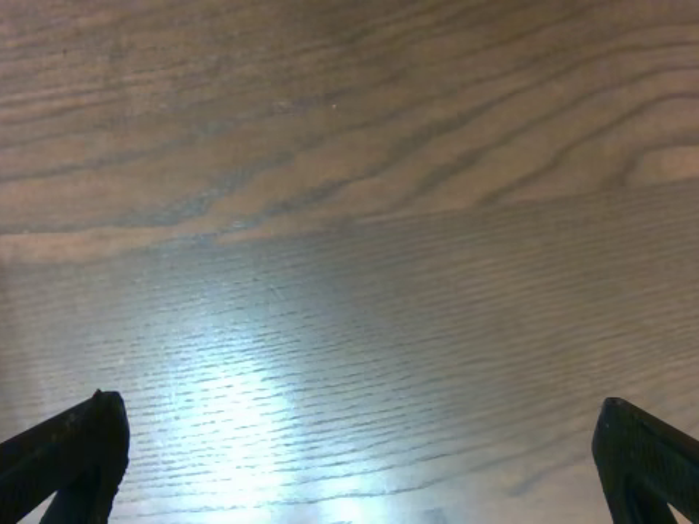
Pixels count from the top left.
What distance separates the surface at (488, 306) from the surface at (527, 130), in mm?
About 95 mm

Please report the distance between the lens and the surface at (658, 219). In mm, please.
About 249 mm

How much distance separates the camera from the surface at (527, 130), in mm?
About 239 mm

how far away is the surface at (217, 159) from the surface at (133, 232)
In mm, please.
About 60 mm

